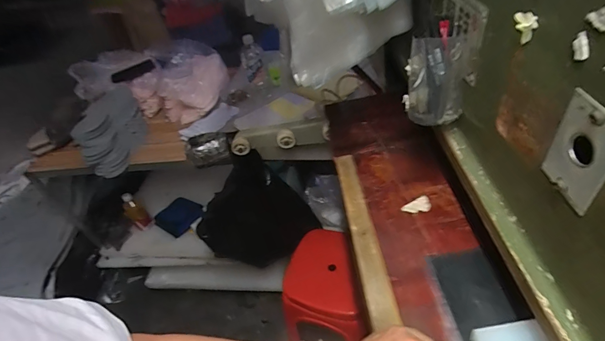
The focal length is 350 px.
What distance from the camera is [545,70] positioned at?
0.312 m

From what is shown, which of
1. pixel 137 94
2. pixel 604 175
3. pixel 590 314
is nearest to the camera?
pixel 604 175

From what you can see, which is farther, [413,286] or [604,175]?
[413,286]

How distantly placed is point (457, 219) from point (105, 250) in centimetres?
131.5

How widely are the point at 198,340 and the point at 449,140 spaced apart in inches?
16.97

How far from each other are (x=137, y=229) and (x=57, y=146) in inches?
17.00

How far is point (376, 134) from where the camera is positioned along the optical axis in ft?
2.304

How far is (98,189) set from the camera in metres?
1.466

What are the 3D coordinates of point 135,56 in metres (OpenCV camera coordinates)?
(-0.610, -0.416, 1.268)

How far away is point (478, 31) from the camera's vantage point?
16.72 inches

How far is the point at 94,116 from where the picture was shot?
112.3cm

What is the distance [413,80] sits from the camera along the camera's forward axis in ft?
1.625

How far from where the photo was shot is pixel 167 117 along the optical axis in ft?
4.115

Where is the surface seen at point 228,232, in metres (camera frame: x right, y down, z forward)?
(-0.223, 0.189, 1.055)

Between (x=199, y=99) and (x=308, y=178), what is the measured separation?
0.504 m

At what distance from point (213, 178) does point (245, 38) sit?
0.553 meters

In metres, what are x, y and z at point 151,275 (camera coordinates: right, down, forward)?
(-0.606, 0.422, 1.400)

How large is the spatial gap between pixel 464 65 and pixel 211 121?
897 millimetres

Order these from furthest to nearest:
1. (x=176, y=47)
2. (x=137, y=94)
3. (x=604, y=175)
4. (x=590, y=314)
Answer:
(x=176, y=47) → (x=137, y=94) → (x=590, y=314) → (x=604, y=175)

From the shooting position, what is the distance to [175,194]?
1.502 m

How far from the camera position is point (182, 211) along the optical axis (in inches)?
54.24

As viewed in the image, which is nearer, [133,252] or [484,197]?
[484,197]

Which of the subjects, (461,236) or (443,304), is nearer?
(443,304)
